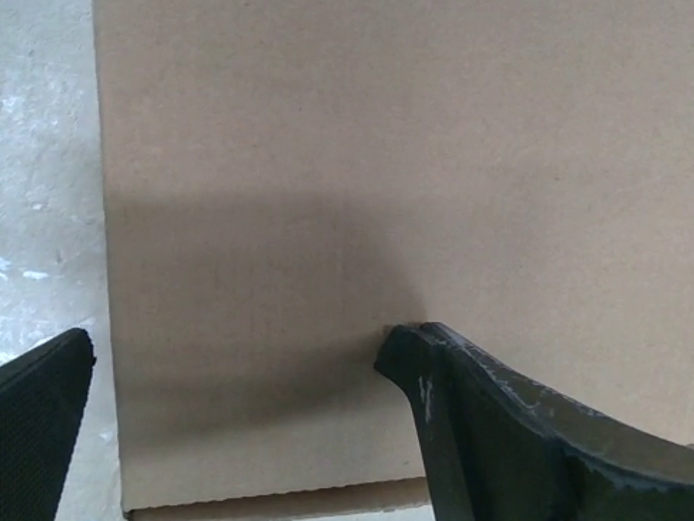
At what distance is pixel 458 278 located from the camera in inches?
5.98

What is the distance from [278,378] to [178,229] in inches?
1.69

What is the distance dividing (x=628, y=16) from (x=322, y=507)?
13.9 centimetres

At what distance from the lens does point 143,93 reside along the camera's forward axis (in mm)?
120

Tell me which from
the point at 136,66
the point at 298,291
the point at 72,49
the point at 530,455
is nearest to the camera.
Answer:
the point at 530,455

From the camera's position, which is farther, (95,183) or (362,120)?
(95,183)

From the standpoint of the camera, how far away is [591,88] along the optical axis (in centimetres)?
14.8

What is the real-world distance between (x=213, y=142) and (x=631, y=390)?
13.1cm

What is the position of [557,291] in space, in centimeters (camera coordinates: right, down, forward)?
(5.2, 0.8, 16.1)

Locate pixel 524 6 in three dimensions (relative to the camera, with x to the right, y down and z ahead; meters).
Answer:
(0.039, -0.056, 0.138)

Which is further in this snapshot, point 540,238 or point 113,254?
point 540,238

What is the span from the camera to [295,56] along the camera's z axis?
0.416 ft

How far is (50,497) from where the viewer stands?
120mm

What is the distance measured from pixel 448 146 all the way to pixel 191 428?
0.291 feet

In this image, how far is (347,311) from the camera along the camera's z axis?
14.6 centimetres

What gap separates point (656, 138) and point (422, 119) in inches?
2.42

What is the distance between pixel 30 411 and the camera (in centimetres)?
11.0

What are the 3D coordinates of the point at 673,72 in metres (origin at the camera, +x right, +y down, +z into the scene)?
(0.078, -0.045, 0.153)

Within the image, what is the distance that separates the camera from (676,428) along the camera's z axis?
7.26 inches

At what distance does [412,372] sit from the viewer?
5.64 inches

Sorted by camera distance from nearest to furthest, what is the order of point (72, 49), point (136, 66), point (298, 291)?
point (136, 66), point (298, 291), point (72, 49)

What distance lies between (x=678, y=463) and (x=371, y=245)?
0.263 feet
